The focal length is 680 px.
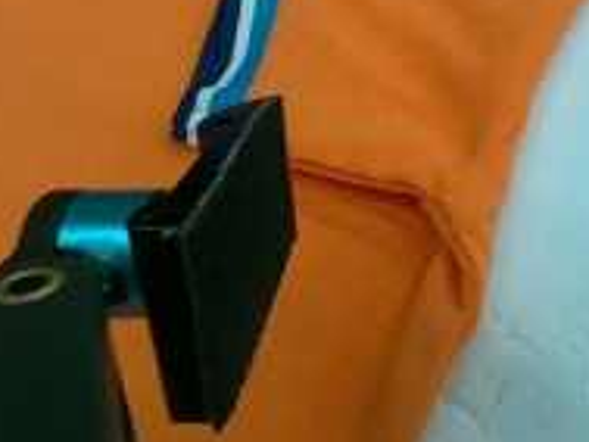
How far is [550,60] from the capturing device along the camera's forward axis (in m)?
0.185

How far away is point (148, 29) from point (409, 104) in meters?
0.085

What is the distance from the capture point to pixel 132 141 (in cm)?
18.7

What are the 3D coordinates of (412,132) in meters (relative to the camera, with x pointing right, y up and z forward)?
(0.030, 0.022, 0.166)

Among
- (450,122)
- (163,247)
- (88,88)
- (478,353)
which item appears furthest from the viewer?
(88,88)

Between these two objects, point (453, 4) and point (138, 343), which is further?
point (453, 4)

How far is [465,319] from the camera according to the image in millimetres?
134

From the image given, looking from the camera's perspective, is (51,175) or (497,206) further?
(51,175)

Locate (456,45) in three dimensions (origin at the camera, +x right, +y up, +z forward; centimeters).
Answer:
(4.5, 4.9, 18.3)

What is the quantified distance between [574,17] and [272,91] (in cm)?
9.6

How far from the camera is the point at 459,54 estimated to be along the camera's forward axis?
0.181 metres

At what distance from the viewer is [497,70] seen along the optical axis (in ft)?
0.569

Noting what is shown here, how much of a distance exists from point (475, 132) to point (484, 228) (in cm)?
2.8

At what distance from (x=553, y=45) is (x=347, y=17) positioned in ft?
0.199

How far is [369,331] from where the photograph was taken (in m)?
0.148

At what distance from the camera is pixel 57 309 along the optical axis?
0.240 ft

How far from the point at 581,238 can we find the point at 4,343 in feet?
0.411

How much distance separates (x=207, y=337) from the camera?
0.271 ft

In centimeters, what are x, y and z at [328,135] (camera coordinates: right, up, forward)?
(0.9, 2.1, 16.9)

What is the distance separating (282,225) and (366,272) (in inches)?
1.88

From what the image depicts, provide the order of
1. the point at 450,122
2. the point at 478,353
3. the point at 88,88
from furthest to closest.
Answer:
the point at 88,88 > the point at 450,122 > the point at 478,353

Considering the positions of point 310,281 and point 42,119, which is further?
point 42,119

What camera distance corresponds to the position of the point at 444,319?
0.138 meters
